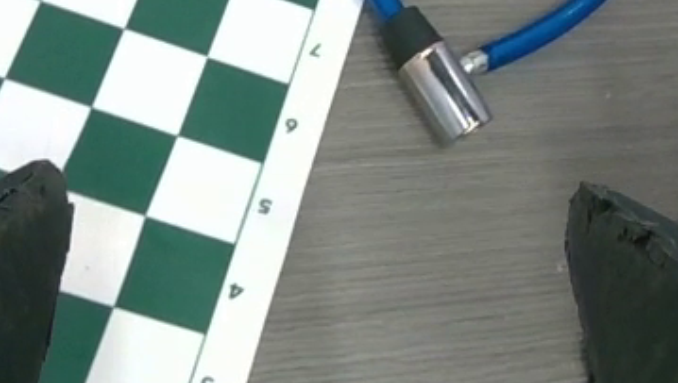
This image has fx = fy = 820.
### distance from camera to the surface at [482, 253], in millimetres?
approximately 355 millimetres

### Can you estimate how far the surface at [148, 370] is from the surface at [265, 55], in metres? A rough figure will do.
approximately 0.14 metres

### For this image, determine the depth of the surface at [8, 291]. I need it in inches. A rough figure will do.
approximately 5 inches

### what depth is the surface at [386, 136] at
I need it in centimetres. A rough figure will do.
approximately 36 centimetres

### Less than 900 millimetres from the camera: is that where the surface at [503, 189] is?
yes

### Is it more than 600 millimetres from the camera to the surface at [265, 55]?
no

